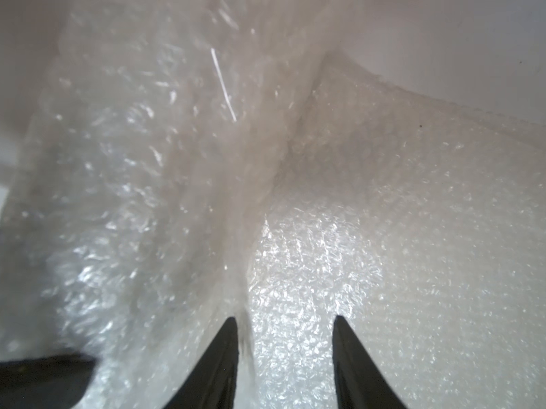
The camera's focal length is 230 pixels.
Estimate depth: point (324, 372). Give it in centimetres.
The camera is 18.9cm from point (324, 372).
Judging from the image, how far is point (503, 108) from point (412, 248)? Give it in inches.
It's about 4.7in.
